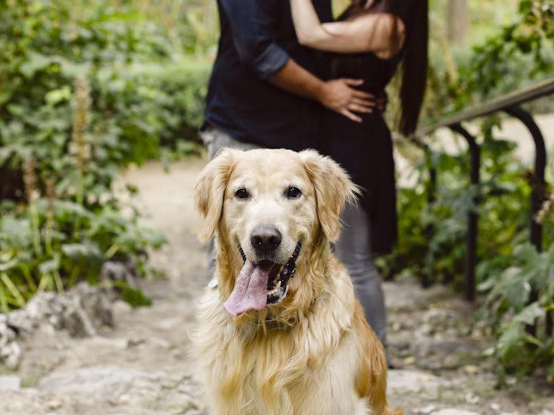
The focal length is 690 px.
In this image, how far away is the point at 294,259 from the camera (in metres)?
2.26

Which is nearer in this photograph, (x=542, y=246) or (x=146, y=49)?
(x=542, y=246)

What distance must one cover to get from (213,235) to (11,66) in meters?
2.91

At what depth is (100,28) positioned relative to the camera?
17.9ft

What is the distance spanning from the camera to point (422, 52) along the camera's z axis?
3175mm

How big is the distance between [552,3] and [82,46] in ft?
11.5

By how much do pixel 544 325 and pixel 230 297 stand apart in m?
1.73

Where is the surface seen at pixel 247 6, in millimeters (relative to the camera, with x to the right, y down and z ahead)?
(-119, -815, 2789)

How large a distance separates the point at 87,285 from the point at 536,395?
278 cm

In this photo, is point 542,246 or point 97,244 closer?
point 542,246

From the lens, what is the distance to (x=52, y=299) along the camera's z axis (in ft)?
13.5

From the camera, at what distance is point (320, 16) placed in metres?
2.98

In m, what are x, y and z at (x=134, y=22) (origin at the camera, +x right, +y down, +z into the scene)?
(-1.21, -1.57, 5.86)

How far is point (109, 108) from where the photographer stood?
5.39 meters

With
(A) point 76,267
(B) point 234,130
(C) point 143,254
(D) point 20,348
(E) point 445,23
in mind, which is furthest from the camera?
(E) point 445,23

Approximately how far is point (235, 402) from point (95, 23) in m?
4.03

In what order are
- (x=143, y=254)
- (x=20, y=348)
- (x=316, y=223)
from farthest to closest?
(x=143, y=254)
(x=20, y=348)
(x=316, y=223)

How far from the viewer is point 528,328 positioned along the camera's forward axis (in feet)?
10.5

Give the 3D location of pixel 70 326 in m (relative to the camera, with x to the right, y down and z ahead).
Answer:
(-1.22, 0.70, 4.07)

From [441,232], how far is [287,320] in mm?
2692

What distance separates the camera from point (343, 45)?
115 inches

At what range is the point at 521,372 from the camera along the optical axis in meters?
3.01
